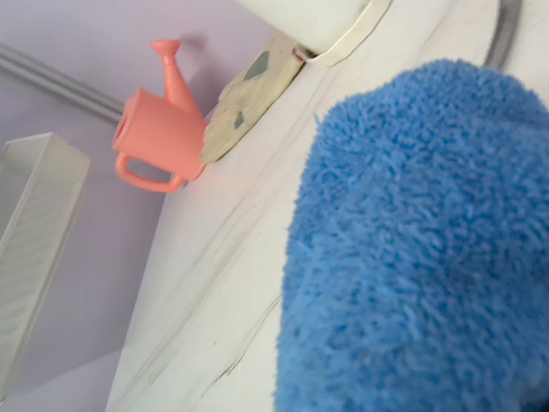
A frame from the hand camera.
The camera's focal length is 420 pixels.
By my estimate, the blue rag at (439, 302) is 53 millimeters from the camera.
By my estimate, the spot at pixel (372, 243) is 62 millimeters from the camera.
Out of the spot at pixel (48, 103) and the spot at pixel (525, 210), the one further from the camera is the spot at pixel (48, 103).
The real-world distance between the blue rag at (439, 302) and the spot at pixel (284, 369) is approximately 25 millimeters.
The spot at pixel (43, 277) sits 651 millimeters from the camera.
The depth of the spot at pixel (284, 369) is 64 millimeters.
